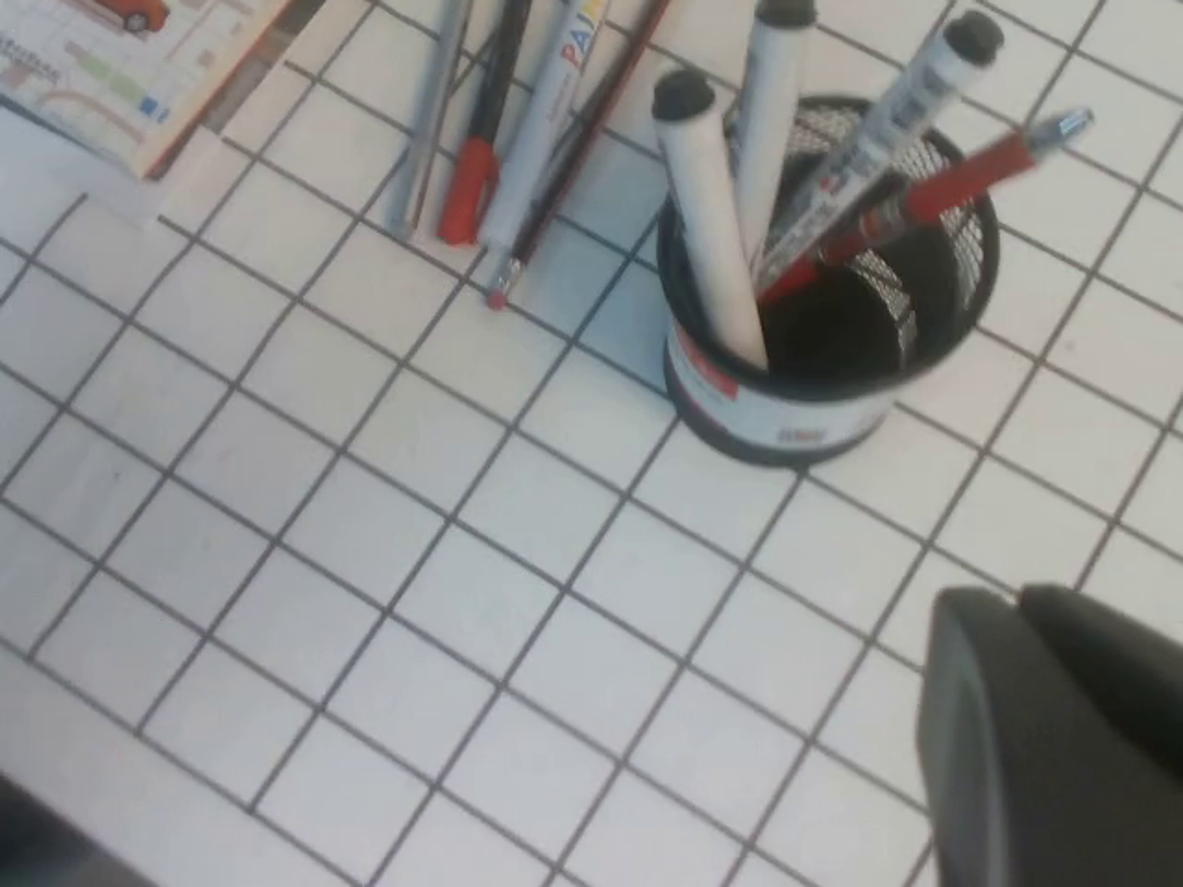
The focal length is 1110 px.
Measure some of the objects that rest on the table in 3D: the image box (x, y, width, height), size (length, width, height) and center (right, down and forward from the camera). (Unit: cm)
- white paint marker: [758, 11, 246, 281]; [5.9, 1.4, 13.8]; [7.5, -6.8, 33.7] cm
- white paint marker: [652, 70, 115, 300]; [5.9, 1.6, 13.4]; [3.4, -4.7, 33.5] cm

